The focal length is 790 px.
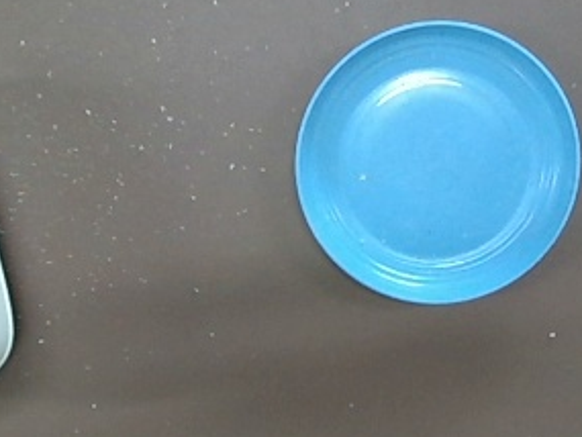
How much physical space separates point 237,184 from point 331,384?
0.167 m

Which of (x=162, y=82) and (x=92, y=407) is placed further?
(x=92, y=407)

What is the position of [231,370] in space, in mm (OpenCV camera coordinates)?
(-44, 115, 604)

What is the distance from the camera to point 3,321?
577 mm

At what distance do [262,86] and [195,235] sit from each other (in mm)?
120

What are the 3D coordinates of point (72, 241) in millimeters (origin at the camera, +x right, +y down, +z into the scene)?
(-162, 17, 594)

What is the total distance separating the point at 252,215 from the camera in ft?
1.915

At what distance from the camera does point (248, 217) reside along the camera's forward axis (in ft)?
1.917

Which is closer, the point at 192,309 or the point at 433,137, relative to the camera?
the point at 433,137

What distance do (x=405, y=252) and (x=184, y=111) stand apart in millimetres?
189

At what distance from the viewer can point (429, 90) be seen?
0.552 metres

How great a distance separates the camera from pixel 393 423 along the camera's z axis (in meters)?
0.603

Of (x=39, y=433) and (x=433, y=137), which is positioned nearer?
(x=433, y=137)

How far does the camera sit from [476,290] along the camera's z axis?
1.836ft

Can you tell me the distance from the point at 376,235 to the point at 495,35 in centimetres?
16.2

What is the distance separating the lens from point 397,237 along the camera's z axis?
22.49 inches

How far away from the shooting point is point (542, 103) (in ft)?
1.775

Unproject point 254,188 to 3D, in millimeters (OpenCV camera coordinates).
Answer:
(-26, -22, 581)

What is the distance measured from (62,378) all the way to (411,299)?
273 millimetres

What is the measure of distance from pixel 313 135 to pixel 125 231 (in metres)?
0.158

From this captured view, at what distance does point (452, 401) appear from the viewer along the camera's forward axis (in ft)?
1.962
